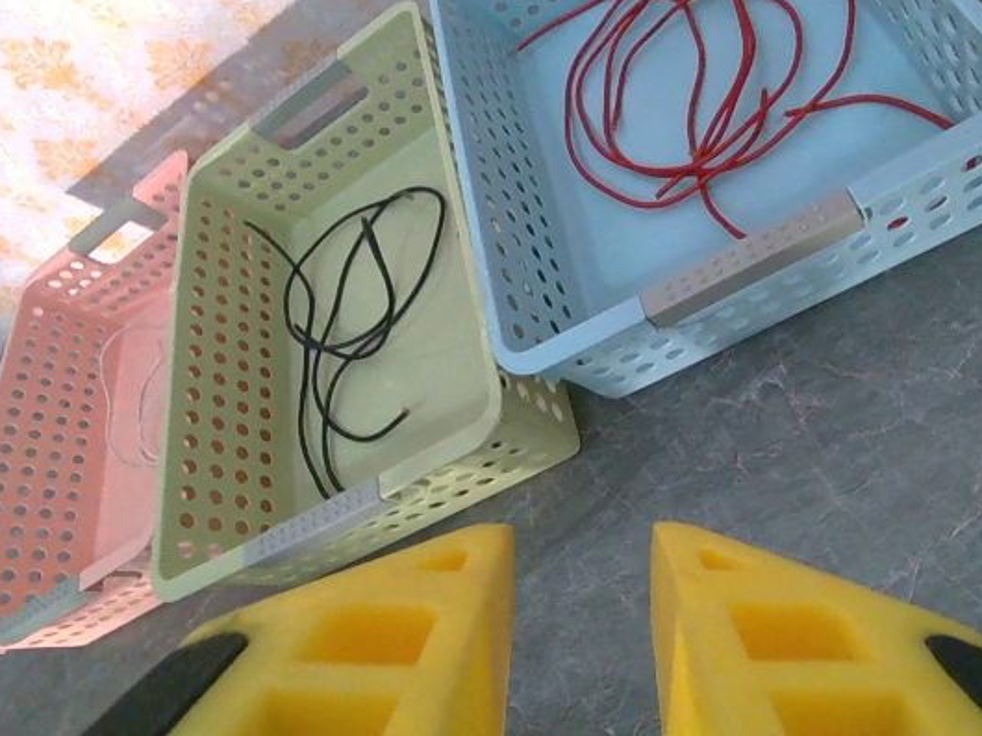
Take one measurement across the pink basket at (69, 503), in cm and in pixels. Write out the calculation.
Physical size ≈ 29.5 cm
Edge pixels: (61, 645), (90, 226)
Apparent size = √((90 − 61)² + (645 − 226)²) = 420 px
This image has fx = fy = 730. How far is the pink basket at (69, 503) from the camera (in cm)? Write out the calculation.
Depth = focal length × physical size ÷ apparent size = 730 × 29.5 ÷ 420 = 51.3 cm
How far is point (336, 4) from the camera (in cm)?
53.3
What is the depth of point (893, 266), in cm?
30.2
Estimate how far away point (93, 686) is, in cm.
46.5
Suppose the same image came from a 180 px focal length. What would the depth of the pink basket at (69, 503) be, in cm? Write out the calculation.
Depth = focal length × physical size ÷ apparent size = 180 × 29.5 ÷ 420 = 12.6 cm
